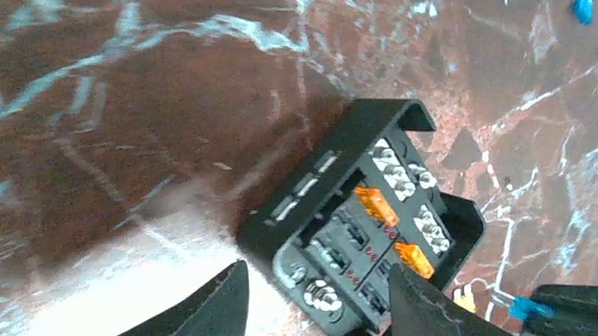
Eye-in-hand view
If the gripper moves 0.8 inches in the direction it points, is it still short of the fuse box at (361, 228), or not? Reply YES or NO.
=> YES
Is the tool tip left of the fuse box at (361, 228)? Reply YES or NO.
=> YES
